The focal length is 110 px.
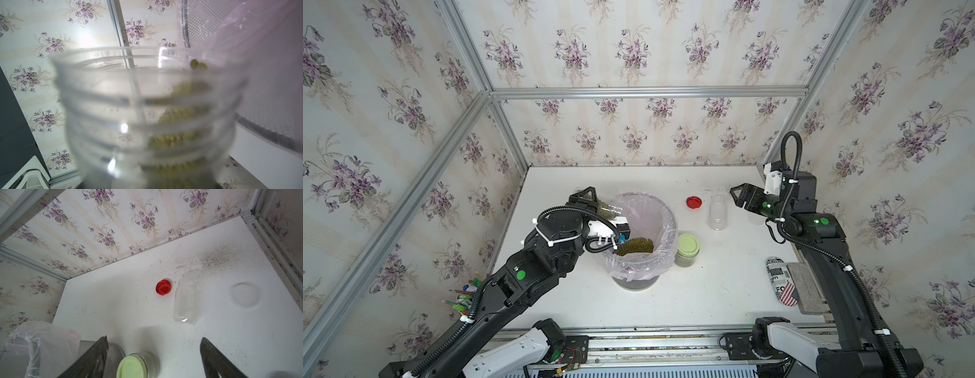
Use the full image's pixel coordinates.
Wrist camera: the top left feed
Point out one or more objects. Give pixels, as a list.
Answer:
- clear open jar (147, 106)

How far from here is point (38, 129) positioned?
0.56 meters

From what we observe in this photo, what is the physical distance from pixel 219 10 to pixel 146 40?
47.0cm

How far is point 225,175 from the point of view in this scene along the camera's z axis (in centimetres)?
47.1

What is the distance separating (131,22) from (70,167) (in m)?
0.83

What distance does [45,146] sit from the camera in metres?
0.58

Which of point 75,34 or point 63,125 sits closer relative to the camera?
point 75,34

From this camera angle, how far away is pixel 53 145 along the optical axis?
1.924 feet

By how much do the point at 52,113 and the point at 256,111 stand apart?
2.551 ft

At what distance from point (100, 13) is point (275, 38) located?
626 mm

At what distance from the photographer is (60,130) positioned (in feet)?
1.91

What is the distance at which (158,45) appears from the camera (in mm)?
589

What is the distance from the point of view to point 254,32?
14.0 centimetres

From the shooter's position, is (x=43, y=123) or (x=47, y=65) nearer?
(x=47, y=65)

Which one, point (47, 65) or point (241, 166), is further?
point (47, 65)

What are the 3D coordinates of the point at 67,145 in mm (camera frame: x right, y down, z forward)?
(-464, 274, 597)

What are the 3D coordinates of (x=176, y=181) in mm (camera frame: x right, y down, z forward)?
(24, 73, 94)

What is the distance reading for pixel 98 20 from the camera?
52.1cm
